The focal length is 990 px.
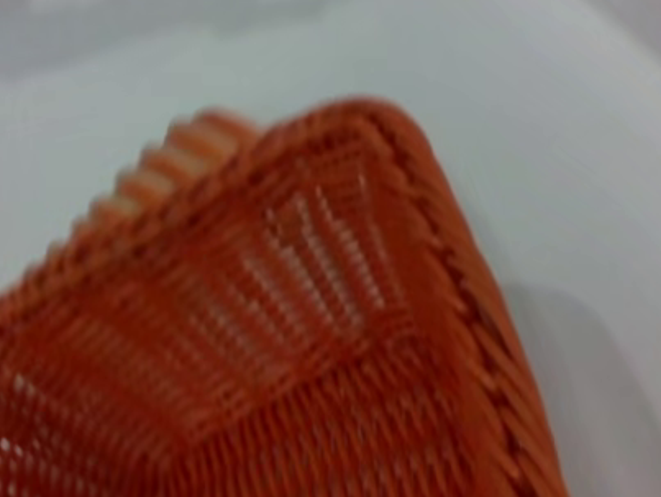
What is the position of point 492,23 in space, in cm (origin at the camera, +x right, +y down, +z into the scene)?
(8.8, -12.1, 53.6)

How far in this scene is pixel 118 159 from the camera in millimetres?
531

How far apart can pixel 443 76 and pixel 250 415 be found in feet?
0.697

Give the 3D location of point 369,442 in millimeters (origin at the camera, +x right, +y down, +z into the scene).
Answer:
(15, 74, 382)

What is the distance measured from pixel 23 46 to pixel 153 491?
0.337 m

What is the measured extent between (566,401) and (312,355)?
10.3 cm

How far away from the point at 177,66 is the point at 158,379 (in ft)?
0.756

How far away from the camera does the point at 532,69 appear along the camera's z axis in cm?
50.3

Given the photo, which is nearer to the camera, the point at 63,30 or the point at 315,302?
the point at 315,302

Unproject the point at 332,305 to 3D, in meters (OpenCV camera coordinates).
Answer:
(0.001, 0.024, 0.408)

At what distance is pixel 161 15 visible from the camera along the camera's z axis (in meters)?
0.611

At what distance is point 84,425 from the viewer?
1.308ft

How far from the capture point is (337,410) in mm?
397

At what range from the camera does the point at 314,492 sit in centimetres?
37.6

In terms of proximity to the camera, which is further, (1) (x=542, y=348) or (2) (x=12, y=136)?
(2) (x=12, y=136)

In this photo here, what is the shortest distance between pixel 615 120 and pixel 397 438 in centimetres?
19.2

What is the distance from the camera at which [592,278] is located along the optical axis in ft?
1.361

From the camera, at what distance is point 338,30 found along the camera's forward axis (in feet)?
1.841

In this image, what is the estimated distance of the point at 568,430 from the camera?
0.375 m

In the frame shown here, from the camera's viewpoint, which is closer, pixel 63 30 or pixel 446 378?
pixel 446 378

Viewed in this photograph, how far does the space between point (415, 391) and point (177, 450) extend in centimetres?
10.2
